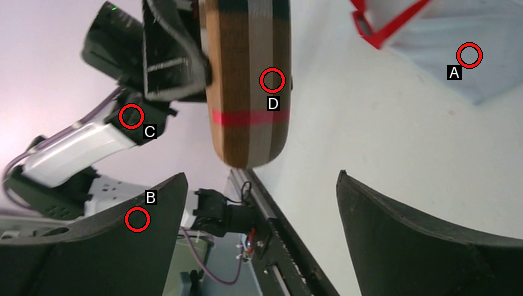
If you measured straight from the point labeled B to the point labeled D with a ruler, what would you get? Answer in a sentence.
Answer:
The real-world distance between the point labeled B and the point labeled D is approximately 4.6 inches.
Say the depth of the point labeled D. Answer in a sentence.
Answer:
Looking through the camera, the point labeled D is about 6.8 inches away.
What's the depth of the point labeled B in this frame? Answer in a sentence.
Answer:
The photo places the point labeled B at a depth of 3.5 inches.
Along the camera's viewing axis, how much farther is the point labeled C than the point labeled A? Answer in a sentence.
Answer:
The depth of the point labeled C exceeds that of the point labeled A by 3.5 inches.
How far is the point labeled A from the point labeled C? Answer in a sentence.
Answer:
The point labeled A and the point labeled C are 14.7 inches apart.
